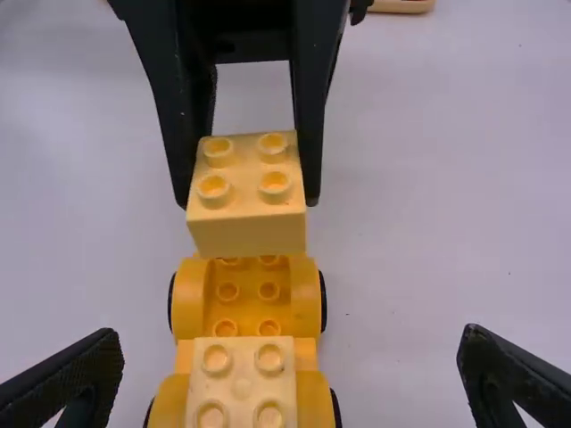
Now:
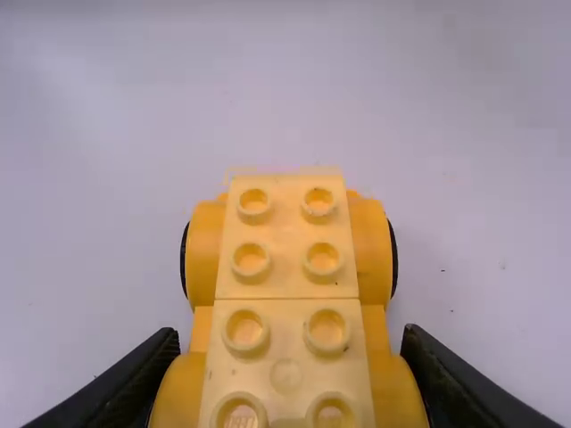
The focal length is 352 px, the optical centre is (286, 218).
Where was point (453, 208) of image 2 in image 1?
[363, 259]
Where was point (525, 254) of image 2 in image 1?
[412, 297]
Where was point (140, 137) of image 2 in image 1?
[116, 190]
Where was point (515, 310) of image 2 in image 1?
[397, 341]
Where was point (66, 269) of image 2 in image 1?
[49, 305]
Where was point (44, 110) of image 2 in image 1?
[31, 161]
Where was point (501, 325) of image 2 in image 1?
[386, 351]
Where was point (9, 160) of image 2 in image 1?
[0, 207]
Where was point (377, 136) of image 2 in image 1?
hidden
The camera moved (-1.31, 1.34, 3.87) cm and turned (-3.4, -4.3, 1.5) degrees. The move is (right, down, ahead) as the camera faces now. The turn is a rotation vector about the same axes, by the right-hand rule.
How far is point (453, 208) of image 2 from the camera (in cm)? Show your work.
Match in image 1: (363, 259)
Lens distortion: small
Corrected for the turn = (363, 259) rotated by (3.4, 4.3, -1.5) degrees = (392, 236)
Parallax in x = 392 - 453 = -61 px
Pixels from centre = 392 - 286 = 106 px
Depth = (focal length * move right - pixels from centre * move ahead) / parallax = (352 * (-1.31) - 106 * 3.87) / (-61) = (-461.12 - 410.22) / (-61) = -871.34 / (-61) = 14.3 cm
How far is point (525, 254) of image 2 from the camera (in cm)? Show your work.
Match in image 1: (412, 297)
Lens distortion: small
Corrected for the turn = (412, 297) rotated by (3.4, 4.3, -1.5) degrees = (443, 274)
Parallax in x = 443 - 525 = -82 px
Pixels from centre = 443 - 286 = 157 px
Depth = (focal length * move right - pixels from centre * move ahead) / parallax = (352 * (-1.31) - 157 * 3.87) / (-82) = (-461.12 - 607.59) / (-82) = -1068.71 / (-82) = 13.0 cm
